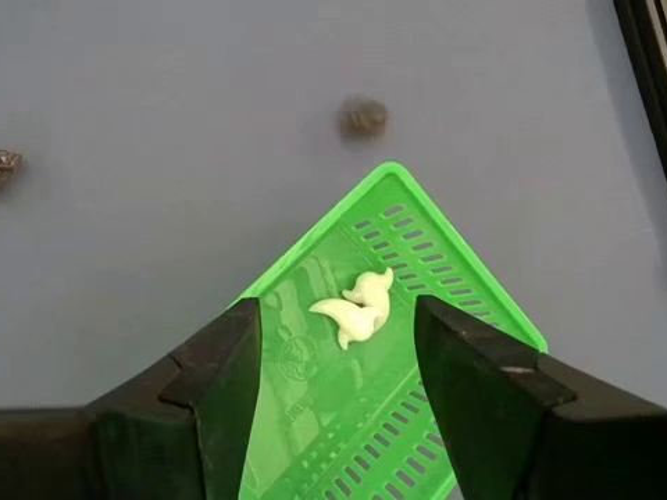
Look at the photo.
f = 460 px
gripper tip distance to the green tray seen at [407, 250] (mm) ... 108
